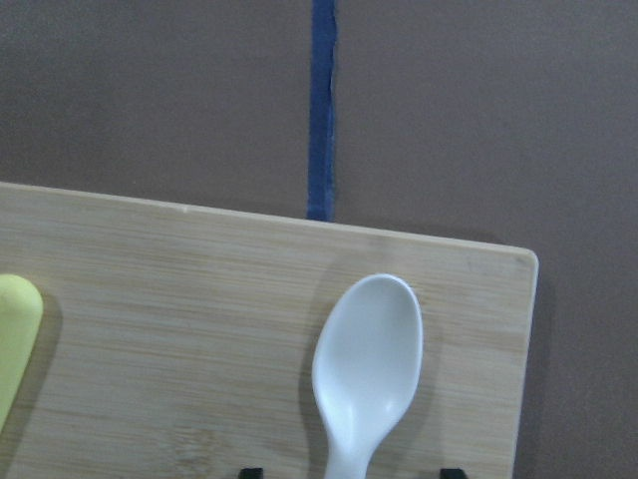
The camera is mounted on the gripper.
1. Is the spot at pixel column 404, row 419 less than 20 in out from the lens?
yes
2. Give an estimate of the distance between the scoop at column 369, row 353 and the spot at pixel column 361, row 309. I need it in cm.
Around 1.4 cm.
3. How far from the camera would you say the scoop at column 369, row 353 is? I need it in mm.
Around 151 mm.
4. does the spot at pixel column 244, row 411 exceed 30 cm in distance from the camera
no
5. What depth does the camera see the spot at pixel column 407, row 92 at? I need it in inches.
7.0 in, roughly.
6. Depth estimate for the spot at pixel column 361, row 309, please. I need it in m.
Depth: 0.152 m.
